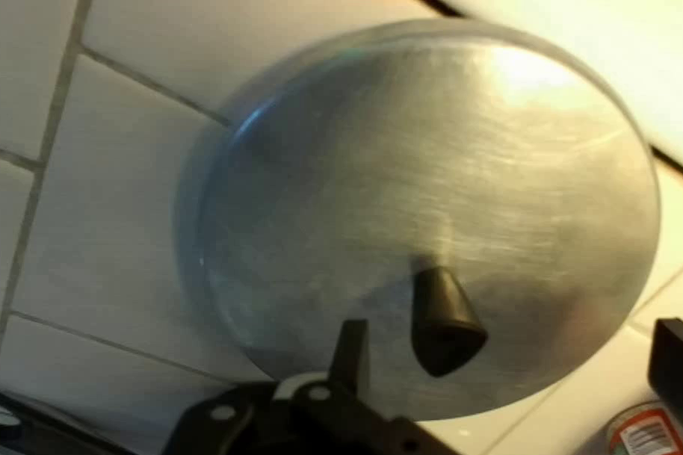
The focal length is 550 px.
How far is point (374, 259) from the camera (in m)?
0.17
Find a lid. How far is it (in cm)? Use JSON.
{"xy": [407, 187], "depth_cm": 16.1}
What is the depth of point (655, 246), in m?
0.18
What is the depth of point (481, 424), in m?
0.27
